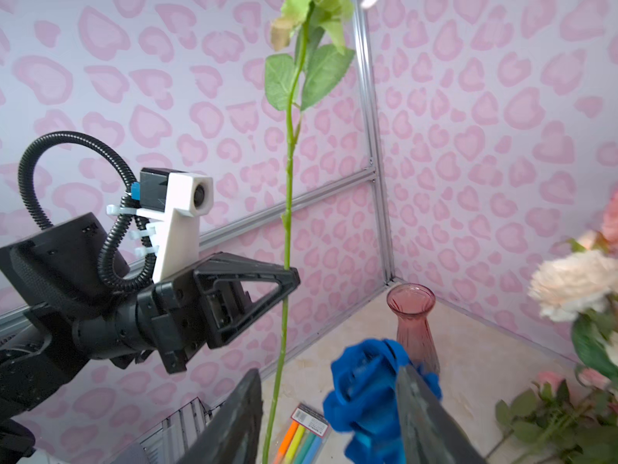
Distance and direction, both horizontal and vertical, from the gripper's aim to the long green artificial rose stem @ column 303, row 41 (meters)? left 0.013m, up 0.114m
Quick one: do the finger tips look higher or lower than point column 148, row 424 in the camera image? higher
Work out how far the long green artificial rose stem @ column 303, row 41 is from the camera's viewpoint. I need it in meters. roughly 0.157m
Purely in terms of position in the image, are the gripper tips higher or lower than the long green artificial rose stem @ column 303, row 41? lower
